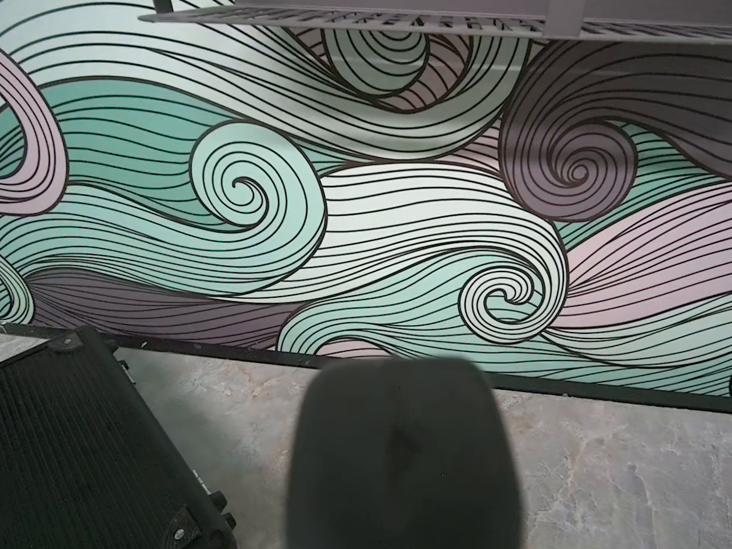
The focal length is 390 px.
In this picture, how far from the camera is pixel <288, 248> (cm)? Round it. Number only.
44

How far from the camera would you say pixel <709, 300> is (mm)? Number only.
391

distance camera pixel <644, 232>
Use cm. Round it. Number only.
37

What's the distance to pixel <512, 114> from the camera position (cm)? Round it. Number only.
33

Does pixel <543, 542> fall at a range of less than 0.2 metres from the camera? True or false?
False

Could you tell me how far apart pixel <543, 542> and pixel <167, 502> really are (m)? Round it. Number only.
0.29

